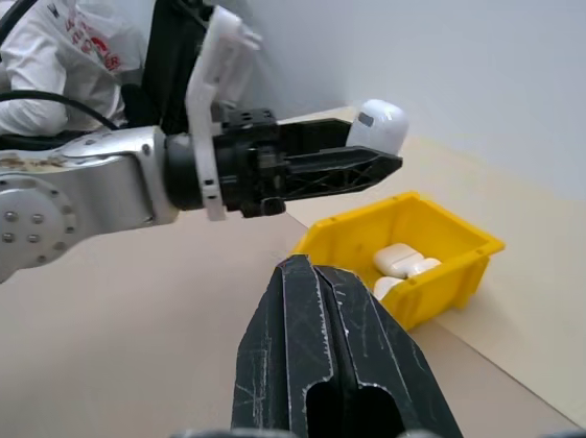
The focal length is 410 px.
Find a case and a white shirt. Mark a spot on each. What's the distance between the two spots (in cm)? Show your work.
Case: at (378, 125), depth ~ 24.6 cm
White shirt: at (51, 53), depth ~ 103.9 cm
Difference across the image ~ 77.2 cm
Depth difference = 103.9 - 24.6 = 79.3 cm
Straight-line distance = sqrt(difference across the image**2 + depth difference**2) = sqrt(77.2**2 + 79.3**2) = 110.7 cm
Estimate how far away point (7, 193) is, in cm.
20.3
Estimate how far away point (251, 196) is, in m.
0.253
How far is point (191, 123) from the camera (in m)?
0.234
